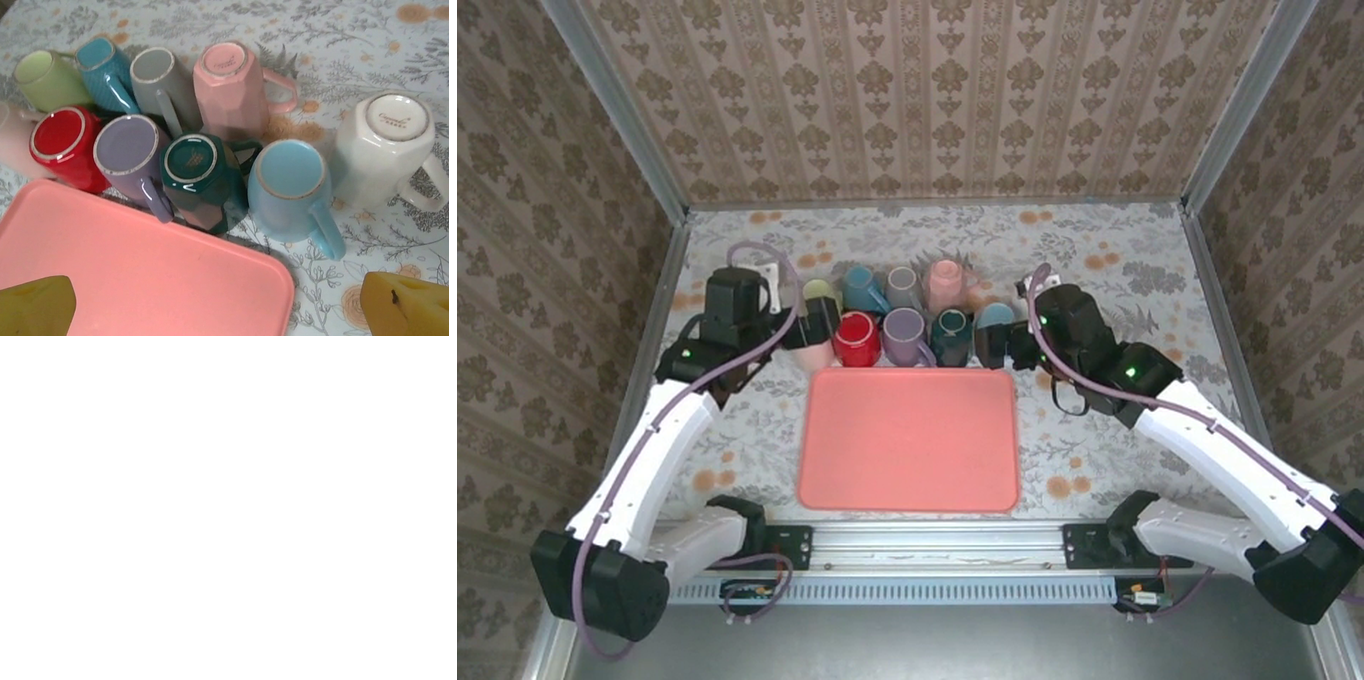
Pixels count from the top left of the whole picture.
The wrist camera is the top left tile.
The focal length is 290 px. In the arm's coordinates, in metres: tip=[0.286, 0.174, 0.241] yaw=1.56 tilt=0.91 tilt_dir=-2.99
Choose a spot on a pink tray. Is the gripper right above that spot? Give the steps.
Pink tray: at (146, 274)
Going straight down, the gripper lands at: (260, 308)
Gap right in the picture ≈ -0.124 m
Gap up in the picture ≈ 0.037 m
Picture right, in the arm's axes = (cos(yaw), sin(yaw)) = (cos(1.56), sin(1.56)) = (0.011, 1.000)
Picture up, in the arm's axes = (-sin(yaw), cos(yaw)) = (-1.000, 0.011)
Move = gap right * picture right + gap up * picture up = -0.124 * (0.011, 1.000) + 0.037 * (-1.000, 0.011) = (-0.038, -0.124) m
New position = tip + move = (0.286, 0.174) + (-0.038, -0.124) = (0.248, 0.050) m
Length of the move = sqrt((-0.038)^2 + (-0.124)^2) = 0.130 m
Lined up (within 0.02 m)? 0.130 >= 0.02, so no
